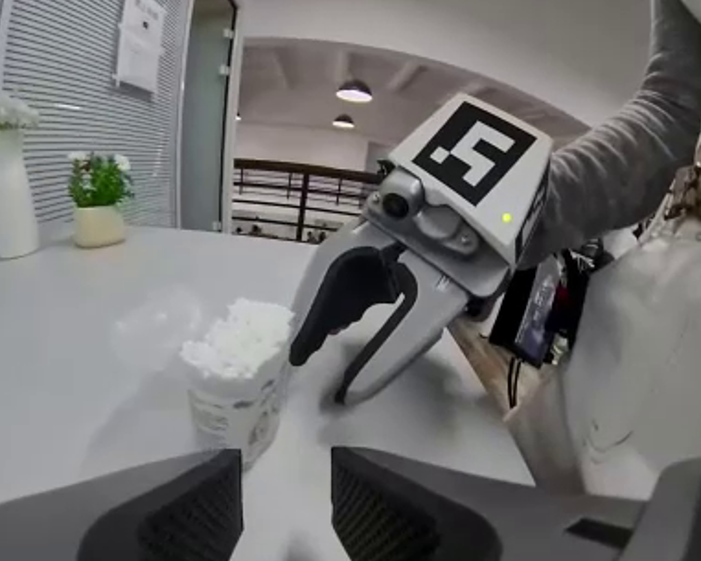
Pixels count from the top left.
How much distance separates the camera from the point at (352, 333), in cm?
Approximately 29.3 centimetres.

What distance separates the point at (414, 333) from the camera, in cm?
Roughly 15.6 centimetres.

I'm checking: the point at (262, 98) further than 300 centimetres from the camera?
yep

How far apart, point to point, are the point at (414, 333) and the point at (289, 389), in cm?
I'd say 10.7 centimetres.

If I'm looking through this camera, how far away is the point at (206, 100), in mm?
The point at (206, 100) sits about 1989 millimetres away.

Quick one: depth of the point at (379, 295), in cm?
23.8 centimetres from the camera.

